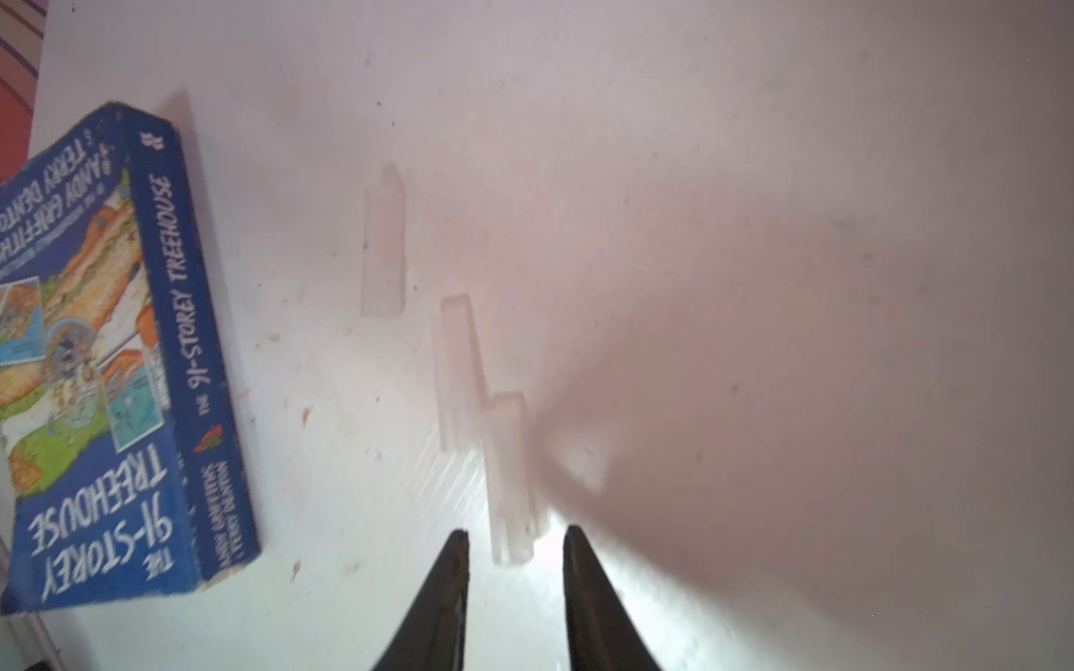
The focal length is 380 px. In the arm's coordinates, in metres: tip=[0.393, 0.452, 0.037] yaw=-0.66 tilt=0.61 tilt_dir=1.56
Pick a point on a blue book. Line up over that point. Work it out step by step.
Blue book: at (117, 417)
Going straight down, the gripper lands at: (548, 512)
Offset right in the image ~ -0.192 m
Offset up in the image ~ 0.017 m
Image right, in the arm's axes = (cos(yaw), sin(yaw)) = (cos(-0.66), sin(-0.66)) = (0.790, -0.613)
Image up, in the arm's axes = (-sin(yaw), cos(yaw)) = (0.613, 0.790)
Move = offset right * image right + offset up * image up = -0.192 * (0.790, -0.613) + 0.017 * (0.613, 0.790) = (-0.141, 0.131) m
New position = tip + move = (0.393, 0.452) + (-0.141, 0.131) = (0.252, 0.583) m
Distance to move = sqrt((-0.141)**2 + 0.131**2) = 0.192 m
Already lined up (within 0.02 m)? 0.192 >= 0.02, so no
